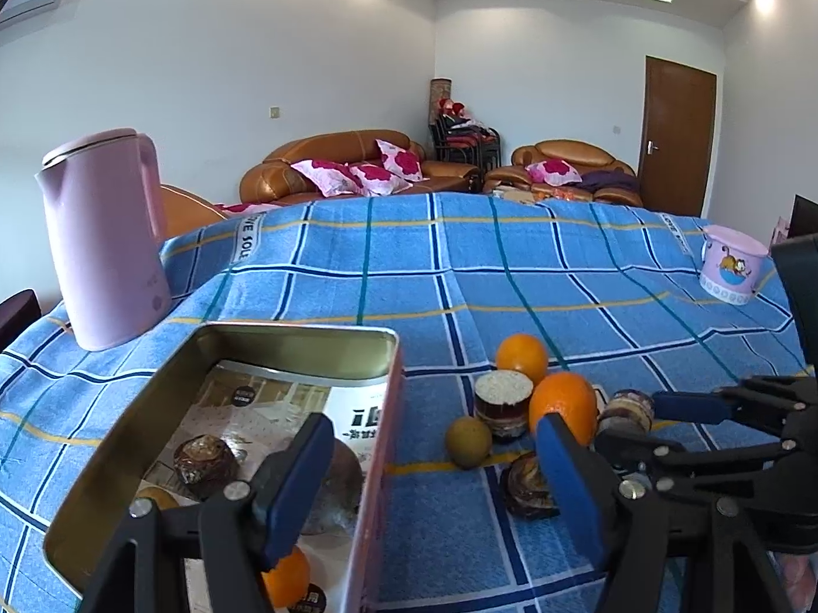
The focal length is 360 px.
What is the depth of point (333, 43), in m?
2.338
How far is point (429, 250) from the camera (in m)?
0.402
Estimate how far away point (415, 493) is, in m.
0.169
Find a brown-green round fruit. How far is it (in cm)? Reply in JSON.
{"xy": [467, 439], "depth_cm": 17.8}
